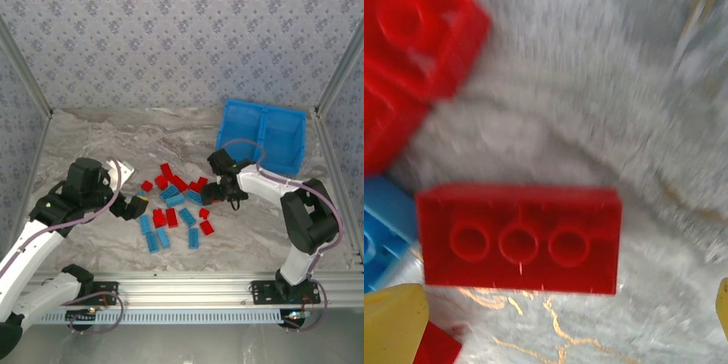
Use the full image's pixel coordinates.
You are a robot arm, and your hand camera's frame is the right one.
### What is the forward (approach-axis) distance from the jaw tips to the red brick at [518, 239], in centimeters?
Only counting the approach direction, the red brick at [518, 239] is forward of the fingertip plane by 1.3 centimeters.

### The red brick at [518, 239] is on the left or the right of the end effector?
The red brick at [518, 239] lies to the gripper's left.

